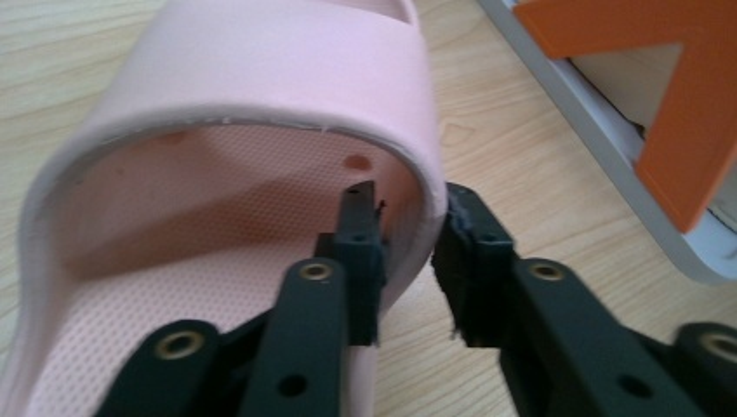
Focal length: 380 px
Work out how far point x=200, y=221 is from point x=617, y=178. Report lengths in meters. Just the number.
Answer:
0.195
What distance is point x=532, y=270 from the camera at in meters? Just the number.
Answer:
0.072
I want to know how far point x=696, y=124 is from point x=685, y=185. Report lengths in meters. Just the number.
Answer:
0.027
